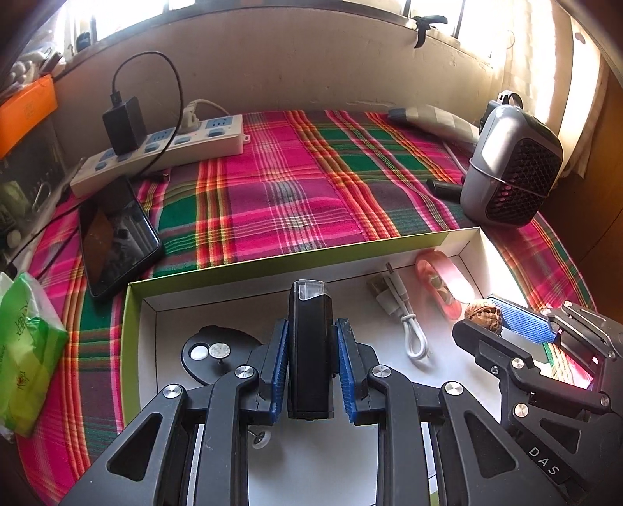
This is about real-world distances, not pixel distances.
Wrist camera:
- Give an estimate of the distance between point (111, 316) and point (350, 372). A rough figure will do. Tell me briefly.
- Close to 0.17 metres.
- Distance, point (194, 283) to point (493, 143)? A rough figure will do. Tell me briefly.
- Close to 0.25 metres.
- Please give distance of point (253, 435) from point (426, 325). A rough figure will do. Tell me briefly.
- Around 0.12 metres.
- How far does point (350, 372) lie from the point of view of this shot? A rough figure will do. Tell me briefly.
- About 0.08 metres from the camera.
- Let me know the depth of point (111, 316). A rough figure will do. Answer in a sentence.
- It's about 0.13 metres away.
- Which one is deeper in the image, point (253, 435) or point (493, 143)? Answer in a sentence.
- Point (493, 143) is the farther one.
